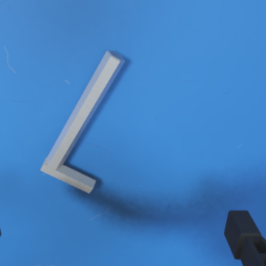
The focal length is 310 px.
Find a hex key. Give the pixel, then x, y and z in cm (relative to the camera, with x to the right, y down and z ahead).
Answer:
[80,123], at (-2.6, -0.5, 15.2)

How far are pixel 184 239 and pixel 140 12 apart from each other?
0.142 meters

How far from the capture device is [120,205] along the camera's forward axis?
0.621 ft

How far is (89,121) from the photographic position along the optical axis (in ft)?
0.526

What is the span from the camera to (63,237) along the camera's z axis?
0.675ft

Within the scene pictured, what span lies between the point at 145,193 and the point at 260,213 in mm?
69

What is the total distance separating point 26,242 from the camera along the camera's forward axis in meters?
0.209

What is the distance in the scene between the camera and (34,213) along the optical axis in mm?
195

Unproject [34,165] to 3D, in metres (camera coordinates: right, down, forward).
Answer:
(-0.056, 0.018, 0.175)

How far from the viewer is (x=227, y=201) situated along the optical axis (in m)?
0.186

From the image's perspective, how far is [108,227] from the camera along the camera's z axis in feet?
0.655

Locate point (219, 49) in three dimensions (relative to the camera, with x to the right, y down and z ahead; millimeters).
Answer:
(38, -37, 141)

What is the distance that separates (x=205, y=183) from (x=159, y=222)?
4.0 centimetres

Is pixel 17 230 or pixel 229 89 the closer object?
pixel 229 89

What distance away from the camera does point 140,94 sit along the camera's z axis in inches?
6.00

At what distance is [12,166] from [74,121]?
54mm
